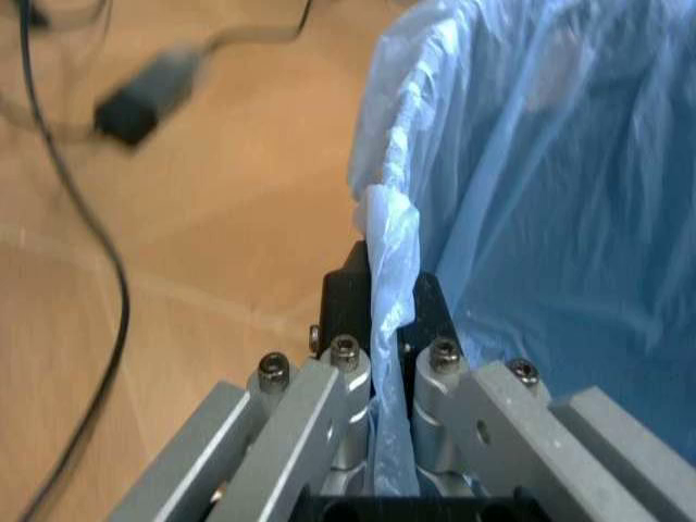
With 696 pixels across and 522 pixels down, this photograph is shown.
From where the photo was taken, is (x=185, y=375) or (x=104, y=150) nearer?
(x=185, y=375)

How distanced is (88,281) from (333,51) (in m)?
0.496

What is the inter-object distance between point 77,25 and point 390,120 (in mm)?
646

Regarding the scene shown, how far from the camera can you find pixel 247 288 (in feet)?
1.291

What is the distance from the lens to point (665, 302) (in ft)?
0.595

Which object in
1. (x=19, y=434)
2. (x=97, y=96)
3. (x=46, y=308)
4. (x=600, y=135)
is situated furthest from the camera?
(x=97, y=96)

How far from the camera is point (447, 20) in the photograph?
0.432ft

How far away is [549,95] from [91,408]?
384 mm

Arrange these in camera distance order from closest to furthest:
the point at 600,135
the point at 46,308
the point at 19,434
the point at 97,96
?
the point at 600,135, the point at 19,434, the point at 46,308, the point at 97,96

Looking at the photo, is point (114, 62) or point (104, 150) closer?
point (104, 150)

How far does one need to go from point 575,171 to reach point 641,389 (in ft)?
0.320

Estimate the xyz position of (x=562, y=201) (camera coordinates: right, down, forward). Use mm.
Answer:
(120, -25, 194)

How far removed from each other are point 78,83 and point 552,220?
0.592 meters

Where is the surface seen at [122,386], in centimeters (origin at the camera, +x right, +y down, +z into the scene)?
(-20.7, 8.6, 32.0)

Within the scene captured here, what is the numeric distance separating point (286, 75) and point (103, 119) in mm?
278

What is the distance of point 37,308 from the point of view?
336 millimetres

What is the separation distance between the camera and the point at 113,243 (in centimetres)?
38.4

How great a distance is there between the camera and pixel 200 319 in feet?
1.198

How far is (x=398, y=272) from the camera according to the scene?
0.101 meters

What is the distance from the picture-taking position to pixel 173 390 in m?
0.328

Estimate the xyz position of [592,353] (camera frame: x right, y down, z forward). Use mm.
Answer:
(146, 41, 208)

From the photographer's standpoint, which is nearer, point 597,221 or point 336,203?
point 597,221

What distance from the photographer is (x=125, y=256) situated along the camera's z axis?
0.380 metres
